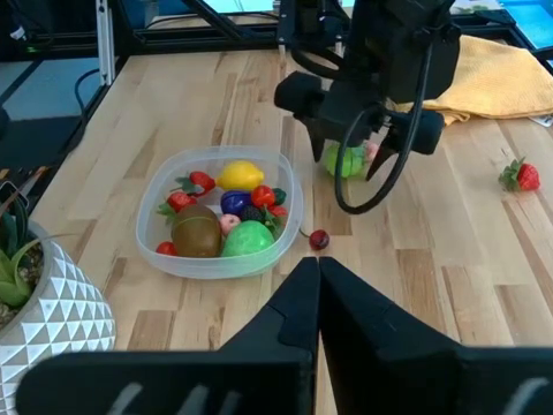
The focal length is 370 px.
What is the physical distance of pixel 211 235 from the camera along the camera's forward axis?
383 millimetres

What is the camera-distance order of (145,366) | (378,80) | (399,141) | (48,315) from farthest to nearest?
(399,141) → (378,80) → (48,315) → (145,366)

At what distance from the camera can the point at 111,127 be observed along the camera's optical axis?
1.913 ft

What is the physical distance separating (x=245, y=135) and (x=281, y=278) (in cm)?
24.3

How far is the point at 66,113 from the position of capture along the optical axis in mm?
618

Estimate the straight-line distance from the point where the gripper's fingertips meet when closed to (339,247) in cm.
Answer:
30.0

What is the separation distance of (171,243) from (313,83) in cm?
23.3

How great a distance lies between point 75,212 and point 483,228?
48.1cm

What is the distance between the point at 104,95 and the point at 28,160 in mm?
179

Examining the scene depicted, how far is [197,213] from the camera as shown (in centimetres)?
39.2

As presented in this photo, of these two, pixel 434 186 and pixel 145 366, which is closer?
pixel 145 366

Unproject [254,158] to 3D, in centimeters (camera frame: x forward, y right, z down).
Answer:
(45.2, -2.7, -5.9)

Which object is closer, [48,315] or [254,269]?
[48,315]

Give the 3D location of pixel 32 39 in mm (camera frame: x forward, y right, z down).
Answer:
(757, -490, -337)

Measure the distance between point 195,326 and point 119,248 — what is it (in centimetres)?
13.9

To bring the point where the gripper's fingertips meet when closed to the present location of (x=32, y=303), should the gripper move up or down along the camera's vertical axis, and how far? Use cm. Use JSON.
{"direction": "down", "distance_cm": 4.5}

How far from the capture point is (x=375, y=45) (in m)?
0.338

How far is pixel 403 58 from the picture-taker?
1.048 feet

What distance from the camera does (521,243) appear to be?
0.387 meters

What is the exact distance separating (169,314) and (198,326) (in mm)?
34

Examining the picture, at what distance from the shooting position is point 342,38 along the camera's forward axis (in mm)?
693

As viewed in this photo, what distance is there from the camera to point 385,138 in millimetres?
401

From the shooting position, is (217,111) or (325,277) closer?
(325,277)

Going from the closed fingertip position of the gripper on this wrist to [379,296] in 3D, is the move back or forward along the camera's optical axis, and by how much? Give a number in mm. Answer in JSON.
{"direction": "back", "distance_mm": 31}

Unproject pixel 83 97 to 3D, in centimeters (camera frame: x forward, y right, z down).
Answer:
(64.8, -33.2, -18.9)

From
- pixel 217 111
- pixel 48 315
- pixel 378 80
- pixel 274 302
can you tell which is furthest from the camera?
pixel 217 111

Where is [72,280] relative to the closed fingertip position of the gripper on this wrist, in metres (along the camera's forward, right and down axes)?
(0.182, -0.171, 0.038)
